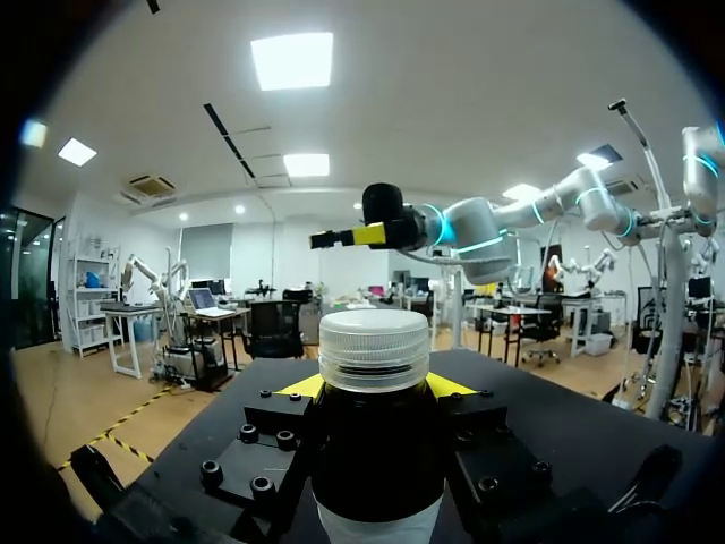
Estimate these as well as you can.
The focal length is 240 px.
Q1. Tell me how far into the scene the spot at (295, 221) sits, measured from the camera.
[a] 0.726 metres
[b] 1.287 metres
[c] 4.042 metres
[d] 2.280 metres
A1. [c]

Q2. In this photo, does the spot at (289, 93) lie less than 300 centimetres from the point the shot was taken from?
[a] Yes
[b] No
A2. [a]

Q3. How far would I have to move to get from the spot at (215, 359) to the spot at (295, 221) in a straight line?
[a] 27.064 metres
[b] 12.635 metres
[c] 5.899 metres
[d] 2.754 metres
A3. [d]

